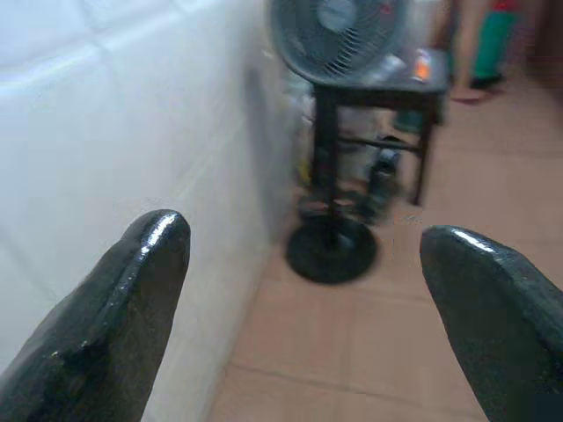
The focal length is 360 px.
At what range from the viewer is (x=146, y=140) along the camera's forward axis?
18.52 inches

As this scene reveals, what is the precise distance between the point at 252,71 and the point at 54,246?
596 mm

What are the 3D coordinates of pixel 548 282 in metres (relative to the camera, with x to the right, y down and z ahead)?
(0.050, 0.014, 0.068)

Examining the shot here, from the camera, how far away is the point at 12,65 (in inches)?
11.64

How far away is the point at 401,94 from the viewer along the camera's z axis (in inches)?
38.35

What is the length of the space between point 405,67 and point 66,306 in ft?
3.335

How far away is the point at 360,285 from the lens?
0.991 meters

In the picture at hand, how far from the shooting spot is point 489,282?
0.072 meters

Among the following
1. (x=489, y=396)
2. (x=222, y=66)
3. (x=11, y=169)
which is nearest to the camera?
(x=489, y=396)

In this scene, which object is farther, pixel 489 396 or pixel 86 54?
pixel 86 54

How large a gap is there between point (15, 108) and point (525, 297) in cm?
37.5

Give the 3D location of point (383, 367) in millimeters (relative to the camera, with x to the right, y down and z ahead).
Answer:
(228, 369, 842)

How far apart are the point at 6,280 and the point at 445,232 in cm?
36.1

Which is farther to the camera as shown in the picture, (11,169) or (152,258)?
(11,169)

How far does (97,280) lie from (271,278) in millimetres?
985

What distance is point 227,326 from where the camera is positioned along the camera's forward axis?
842 millimetres

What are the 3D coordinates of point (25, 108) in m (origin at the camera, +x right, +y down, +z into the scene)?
(-0.226, -0.089, 0.309)

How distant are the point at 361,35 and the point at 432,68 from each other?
0.558 m

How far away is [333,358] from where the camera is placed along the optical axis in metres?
0.860

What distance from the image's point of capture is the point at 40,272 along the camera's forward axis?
33.9 cm

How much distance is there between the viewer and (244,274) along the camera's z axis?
0.904m

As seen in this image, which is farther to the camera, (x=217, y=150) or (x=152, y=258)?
(x=217, y=150)

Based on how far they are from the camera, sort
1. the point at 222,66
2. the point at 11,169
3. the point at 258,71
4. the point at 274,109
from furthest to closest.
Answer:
1. the point at 274,109
2. the point at 258,71
3. the point at 222,66
4. the point at 11,169
